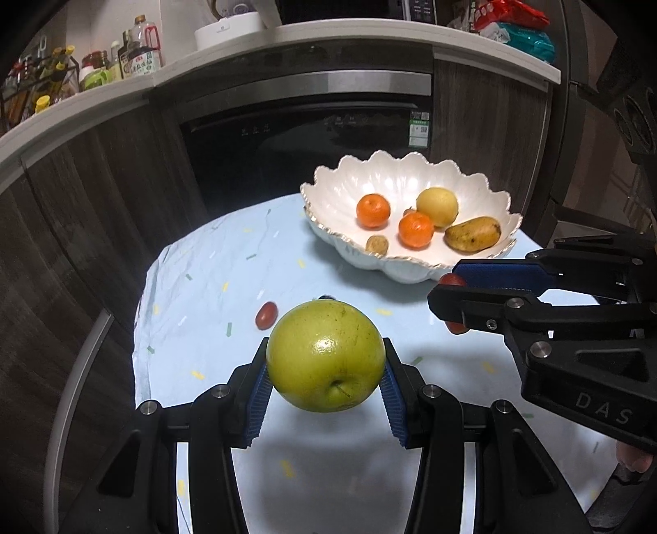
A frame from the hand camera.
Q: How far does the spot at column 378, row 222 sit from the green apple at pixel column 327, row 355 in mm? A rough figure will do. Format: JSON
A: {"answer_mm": 265}
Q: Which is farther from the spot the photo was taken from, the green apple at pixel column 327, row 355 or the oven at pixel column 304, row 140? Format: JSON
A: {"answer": "oven"}
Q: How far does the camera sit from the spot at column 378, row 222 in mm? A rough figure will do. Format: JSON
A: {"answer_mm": 317}
